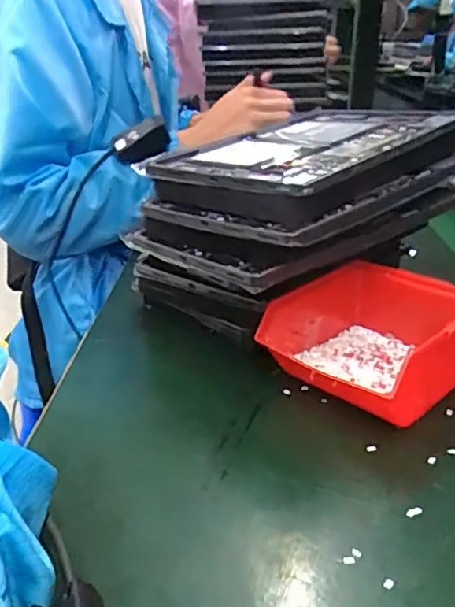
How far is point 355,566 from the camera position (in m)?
0.301

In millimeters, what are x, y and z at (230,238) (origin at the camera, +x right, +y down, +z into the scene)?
(2, -46, 415)

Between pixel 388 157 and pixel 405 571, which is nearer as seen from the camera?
pixel 405 571

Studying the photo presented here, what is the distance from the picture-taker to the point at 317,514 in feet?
1.108

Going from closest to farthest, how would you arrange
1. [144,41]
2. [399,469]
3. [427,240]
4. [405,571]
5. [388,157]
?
[405,571]
[399,469]
[388,157]
[427,240]
[144,41]

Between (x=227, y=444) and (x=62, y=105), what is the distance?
480 millimetres

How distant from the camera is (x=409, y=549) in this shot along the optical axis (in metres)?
0.311

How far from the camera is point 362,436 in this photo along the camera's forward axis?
396 millimetres

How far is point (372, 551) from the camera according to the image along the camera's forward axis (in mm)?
309

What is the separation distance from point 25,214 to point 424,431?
20.82 inches

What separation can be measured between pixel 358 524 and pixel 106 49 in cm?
65.8

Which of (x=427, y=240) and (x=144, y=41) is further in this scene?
(x=144, y=41)

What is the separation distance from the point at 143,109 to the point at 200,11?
53.5 centimetres

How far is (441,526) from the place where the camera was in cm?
32.5

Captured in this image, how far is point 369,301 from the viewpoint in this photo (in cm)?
50.5

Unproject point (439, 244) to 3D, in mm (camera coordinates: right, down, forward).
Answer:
(247, -69, 682)

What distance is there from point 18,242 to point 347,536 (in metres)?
0.565

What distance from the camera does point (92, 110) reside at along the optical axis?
74.6cm

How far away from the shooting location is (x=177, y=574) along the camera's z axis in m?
0.302

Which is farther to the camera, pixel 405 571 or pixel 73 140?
pixel 73 140

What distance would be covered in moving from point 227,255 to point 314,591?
0.232m

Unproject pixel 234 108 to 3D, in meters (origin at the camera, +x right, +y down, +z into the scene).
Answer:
(0.010, -0.260, 0.782)

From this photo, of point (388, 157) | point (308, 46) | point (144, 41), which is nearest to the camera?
point (388, 157)
